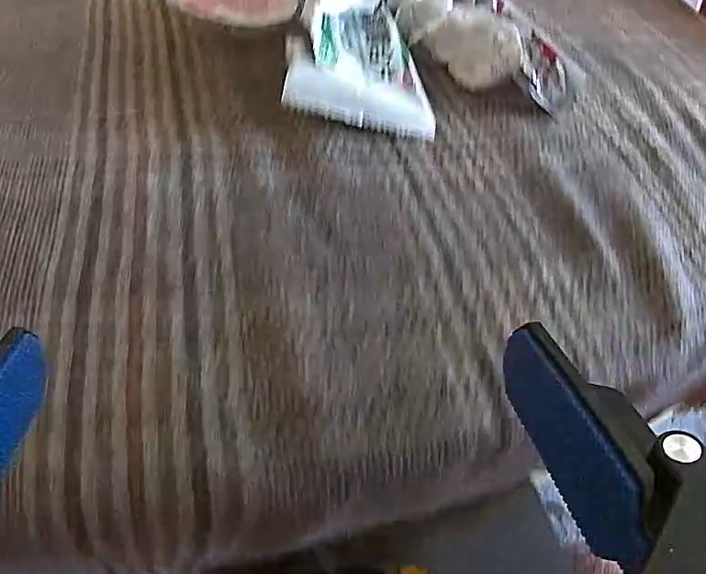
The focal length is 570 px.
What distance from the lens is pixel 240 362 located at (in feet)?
0.53

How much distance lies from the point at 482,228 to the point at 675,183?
0.13 metres

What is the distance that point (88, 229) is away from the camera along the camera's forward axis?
0.583 ft

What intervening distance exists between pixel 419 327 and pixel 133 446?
93 mm

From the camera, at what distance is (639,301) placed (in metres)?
0.20

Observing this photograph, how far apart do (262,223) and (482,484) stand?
0.12 m

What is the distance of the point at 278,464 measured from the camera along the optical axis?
5.74 inches

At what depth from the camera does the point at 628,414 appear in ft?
0.27

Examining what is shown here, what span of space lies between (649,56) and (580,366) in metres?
0.28

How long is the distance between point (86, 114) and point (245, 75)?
3.01 inches

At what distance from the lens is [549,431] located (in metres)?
0.10

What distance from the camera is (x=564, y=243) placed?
0.21m

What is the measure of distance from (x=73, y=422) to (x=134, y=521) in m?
0.03

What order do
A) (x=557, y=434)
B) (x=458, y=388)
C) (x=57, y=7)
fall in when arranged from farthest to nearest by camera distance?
1. (x=57, y=7)
2. (x=458, y=388)
3. (x=557, y=434)

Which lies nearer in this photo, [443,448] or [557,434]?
[557,434]

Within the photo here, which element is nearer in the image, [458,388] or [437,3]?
[458,388]

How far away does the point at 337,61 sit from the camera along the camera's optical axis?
226mm

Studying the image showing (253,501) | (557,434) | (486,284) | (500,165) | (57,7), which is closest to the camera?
(557,434)

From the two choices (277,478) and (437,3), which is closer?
(277,478)

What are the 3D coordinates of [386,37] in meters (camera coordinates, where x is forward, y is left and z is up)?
(0.244, -0.017, 0.115)

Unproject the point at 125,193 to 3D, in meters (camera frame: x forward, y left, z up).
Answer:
(0.190, 0.082, 0.032)

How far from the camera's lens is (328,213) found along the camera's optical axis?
0.661 feet

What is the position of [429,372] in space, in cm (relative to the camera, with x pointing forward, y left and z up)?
(17.0, -2.3, -2.6)
